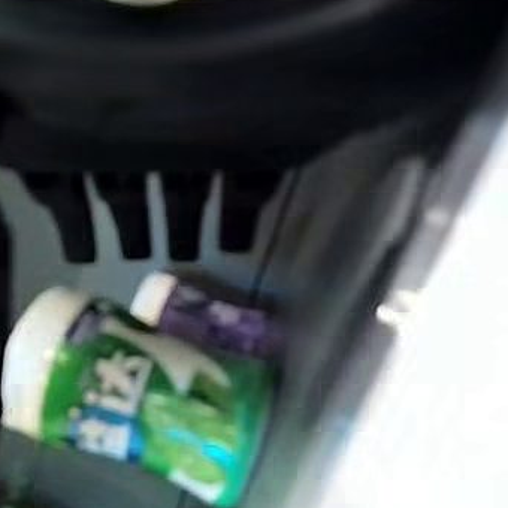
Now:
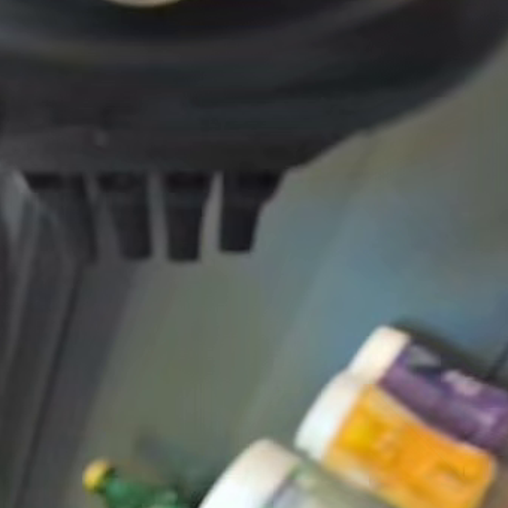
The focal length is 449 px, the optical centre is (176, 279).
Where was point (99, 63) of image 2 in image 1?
on the gripper
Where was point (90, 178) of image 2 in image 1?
on the gripper
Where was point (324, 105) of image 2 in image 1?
on the gripper
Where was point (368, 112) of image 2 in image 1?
on the gripper
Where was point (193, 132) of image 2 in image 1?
on the gripper
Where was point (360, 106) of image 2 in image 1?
on the gripper
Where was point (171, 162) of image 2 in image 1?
on the gripper
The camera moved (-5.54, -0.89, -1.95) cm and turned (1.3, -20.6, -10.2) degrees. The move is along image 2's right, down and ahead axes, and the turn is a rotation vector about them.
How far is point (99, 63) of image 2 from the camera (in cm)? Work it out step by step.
Match in image 1: it moves with the camera, so can't triangulate
Estimated depth: about 5.4 cm
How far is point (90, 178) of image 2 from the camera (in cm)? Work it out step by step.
Match in image 1: it moves with the camera, so can't triangulate
Estimated depth: about 9.6 cm
